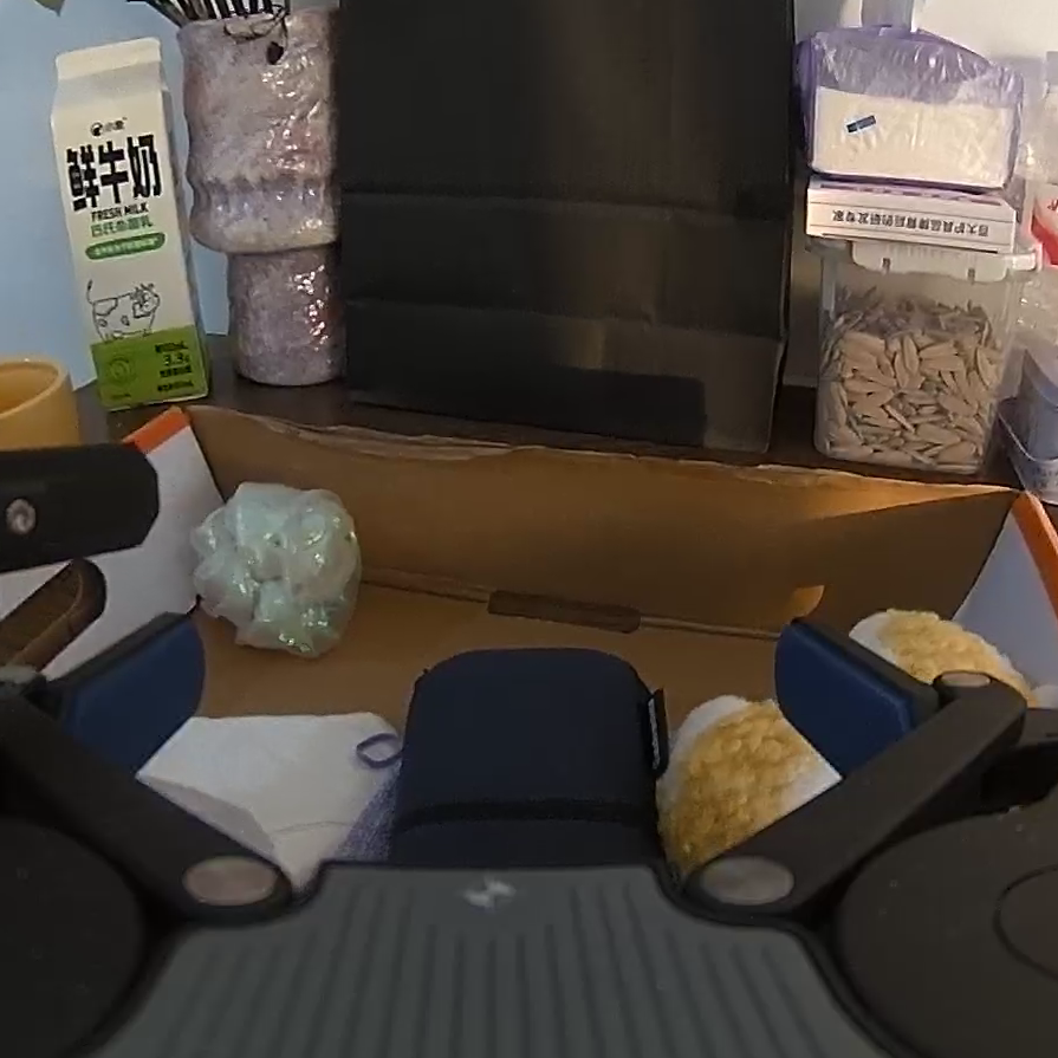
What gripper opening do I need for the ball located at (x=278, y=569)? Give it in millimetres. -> Approx. 61 millimetres
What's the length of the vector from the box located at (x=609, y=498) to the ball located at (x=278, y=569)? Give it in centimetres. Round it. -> Approx. 12 centimetres
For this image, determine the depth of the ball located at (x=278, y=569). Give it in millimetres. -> Approx. 298 millimetres
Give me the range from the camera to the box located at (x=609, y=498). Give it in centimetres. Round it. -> Approx. 31 centimetres
